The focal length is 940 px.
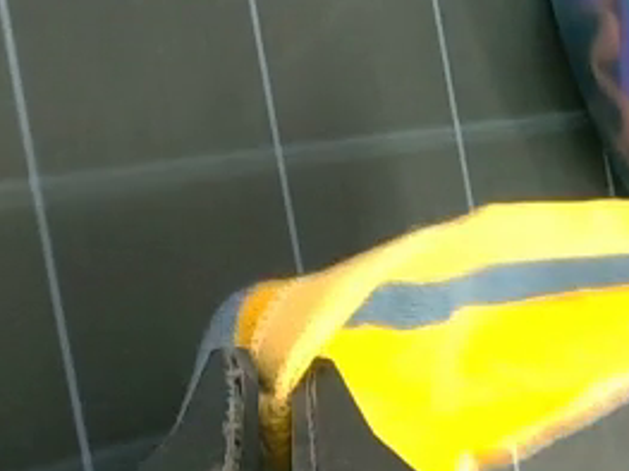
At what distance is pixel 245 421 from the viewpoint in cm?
10.9

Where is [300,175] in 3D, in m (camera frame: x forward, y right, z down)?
(0.418, -0.007, -0.026)

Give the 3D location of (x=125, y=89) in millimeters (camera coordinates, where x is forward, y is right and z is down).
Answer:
(379, -76, -59)

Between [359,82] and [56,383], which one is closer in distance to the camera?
[56,383]

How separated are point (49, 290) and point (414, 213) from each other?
7.08 inches

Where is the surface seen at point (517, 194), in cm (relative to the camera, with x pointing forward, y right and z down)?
(48.7, 10.5, -2.1)

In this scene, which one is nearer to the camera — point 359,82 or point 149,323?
point 149,323

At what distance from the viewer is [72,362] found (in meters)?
0.356

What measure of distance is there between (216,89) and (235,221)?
0.056 m

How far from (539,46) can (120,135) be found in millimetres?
244

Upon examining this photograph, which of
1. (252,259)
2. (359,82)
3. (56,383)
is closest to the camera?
(56,383)

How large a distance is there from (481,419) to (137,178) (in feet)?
0.703

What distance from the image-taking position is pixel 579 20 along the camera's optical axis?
0.483 m

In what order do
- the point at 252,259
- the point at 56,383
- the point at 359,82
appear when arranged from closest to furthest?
the point at 56,383
the point at 252,259
the point at 359,82

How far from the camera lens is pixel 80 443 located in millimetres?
355

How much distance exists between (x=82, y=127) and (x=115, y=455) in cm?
12.8

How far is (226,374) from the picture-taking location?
12.9cm

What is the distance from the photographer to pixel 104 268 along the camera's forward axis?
14.42 inches

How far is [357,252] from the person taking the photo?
0.432 m

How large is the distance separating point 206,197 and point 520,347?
0.209 meters

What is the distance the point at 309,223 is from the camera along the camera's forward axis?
0.418 m

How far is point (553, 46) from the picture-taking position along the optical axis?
1.679 ft
